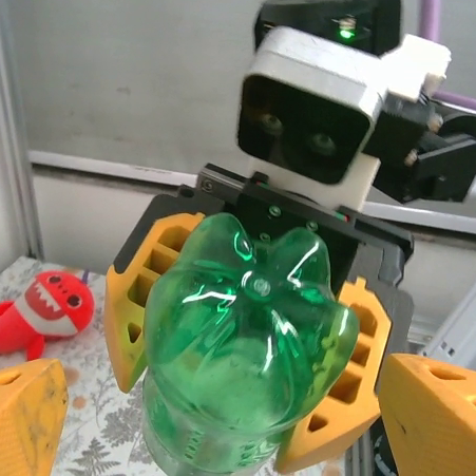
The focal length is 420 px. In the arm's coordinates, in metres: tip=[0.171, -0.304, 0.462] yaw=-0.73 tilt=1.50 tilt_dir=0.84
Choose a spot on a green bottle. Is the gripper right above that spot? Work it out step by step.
Green bottle: pixel (250, 339)
Where the gripper would land: (218, 423)
Error right in the image ≈ 0.007 m
Error up in the image ≈ 0.012 m
Image right, in the arm's axes = (cos(yaw), sin(yaw)) = (cos(-0.73), sin(-0.73)) = (0.745, -0.667)
Image up, in the arm's axes = (-sin(yaw), cos(yaw)) = (0.667, 0.745)
Move = error right * image right + error up * image up = 0.007 * (0.745, -0.667) + 0.012 * (0.667, 0.745) = (0.013, 0.004) m
Target = tip + move = (0.171, -0.304) + (0.013, 0.004) = (0.184, -0.300) m
Length of the move = sqrt(0.013^2 + 0.004^2) = 0.014 m
Lined up (within 0.02 m)? 0.014 < 0.02, so yes
